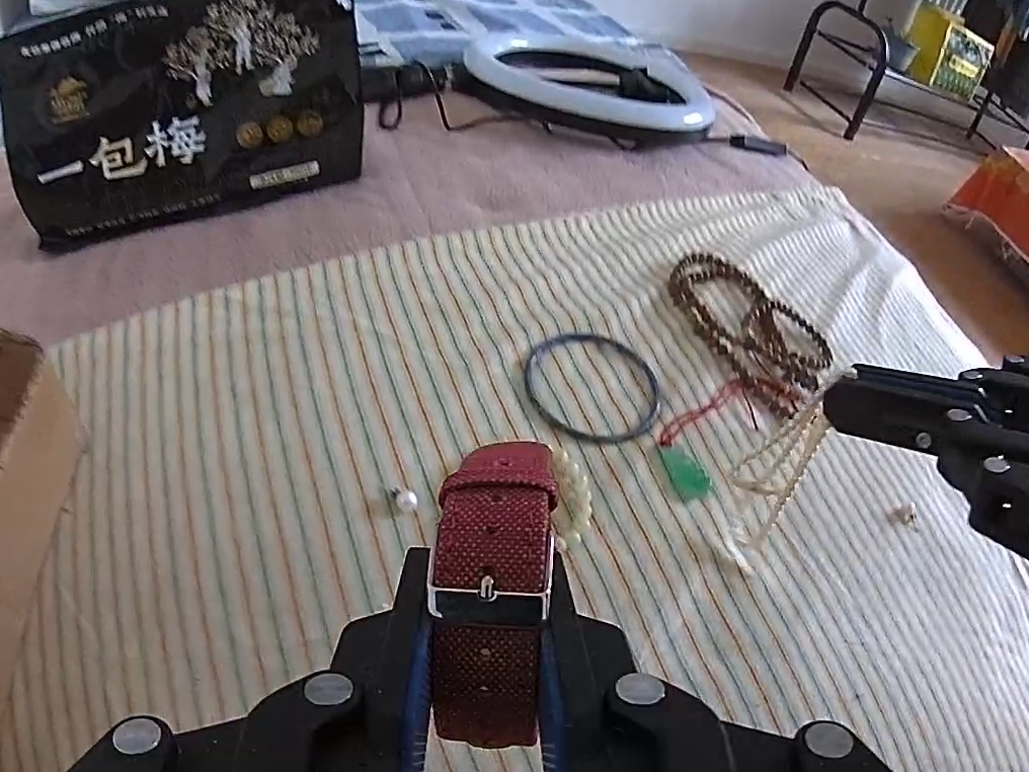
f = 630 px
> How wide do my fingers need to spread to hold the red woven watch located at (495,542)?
2.0 cm
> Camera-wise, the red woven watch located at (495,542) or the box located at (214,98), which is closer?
The red woven watch
